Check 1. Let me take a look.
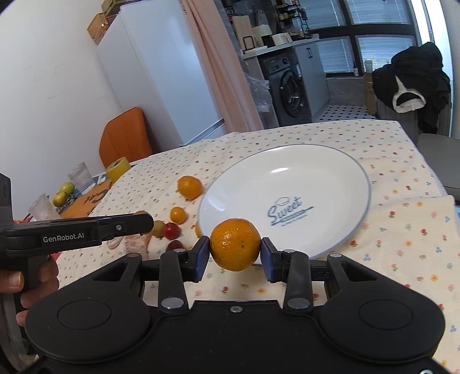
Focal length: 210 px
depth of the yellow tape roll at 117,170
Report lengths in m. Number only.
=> 0.58
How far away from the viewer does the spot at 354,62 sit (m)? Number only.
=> 1.96
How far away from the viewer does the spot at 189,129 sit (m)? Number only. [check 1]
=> 1.11
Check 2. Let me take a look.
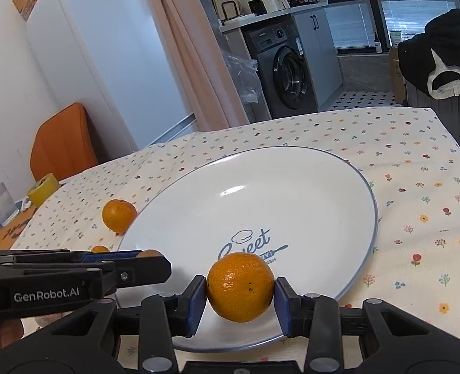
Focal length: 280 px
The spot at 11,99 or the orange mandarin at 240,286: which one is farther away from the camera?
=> spot at 11,99
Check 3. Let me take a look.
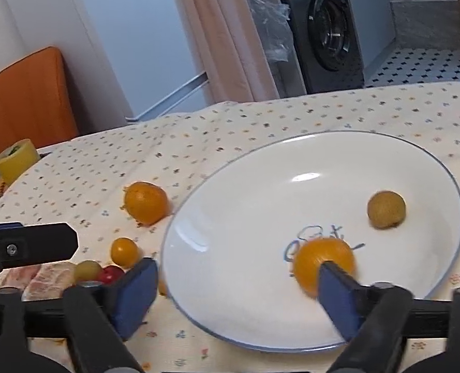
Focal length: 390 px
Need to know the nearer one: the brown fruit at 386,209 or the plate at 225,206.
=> brown fruit
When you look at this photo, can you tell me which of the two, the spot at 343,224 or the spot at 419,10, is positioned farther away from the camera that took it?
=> spot at 419,10
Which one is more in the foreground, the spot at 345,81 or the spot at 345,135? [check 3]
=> spot at 345,135
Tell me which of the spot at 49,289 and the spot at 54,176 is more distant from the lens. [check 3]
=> spot at 54,176
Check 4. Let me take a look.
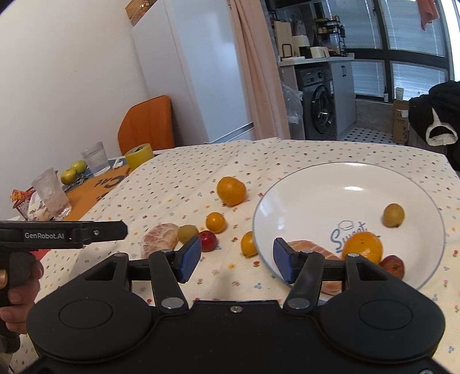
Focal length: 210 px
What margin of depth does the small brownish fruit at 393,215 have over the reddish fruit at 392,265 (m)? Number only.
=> 0.05
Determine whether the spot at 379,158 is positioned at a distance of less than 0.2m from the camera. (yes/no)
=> no
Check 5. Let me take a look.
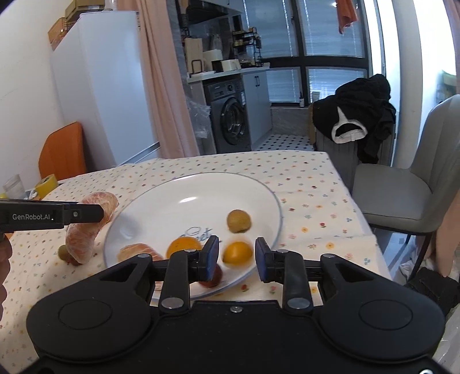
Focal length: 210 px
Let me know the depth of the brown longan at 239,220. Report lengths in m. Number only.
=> 0.24
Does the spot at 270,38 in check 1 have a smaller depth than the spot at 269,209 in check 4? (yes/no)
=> no
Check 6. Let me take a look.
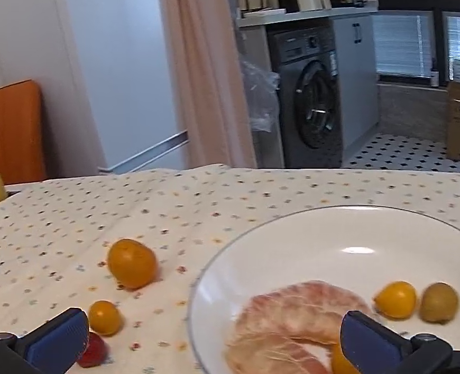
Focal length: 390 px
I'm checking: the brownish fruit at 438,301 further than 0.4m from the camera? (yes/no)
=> no
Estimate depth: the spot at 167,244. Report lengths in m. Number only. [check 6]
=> 0.38
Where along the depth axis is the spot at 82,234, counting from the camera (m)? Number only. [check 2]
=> 0.35
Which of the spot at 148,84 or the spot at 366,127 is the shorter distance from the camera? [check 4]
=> spot at 148,84
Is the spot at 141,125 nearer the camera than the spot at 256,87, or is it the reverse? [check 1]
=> spot at 141,125
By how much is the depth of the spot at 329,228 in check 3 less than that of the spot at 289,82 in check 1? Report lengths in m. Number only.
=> 1.39
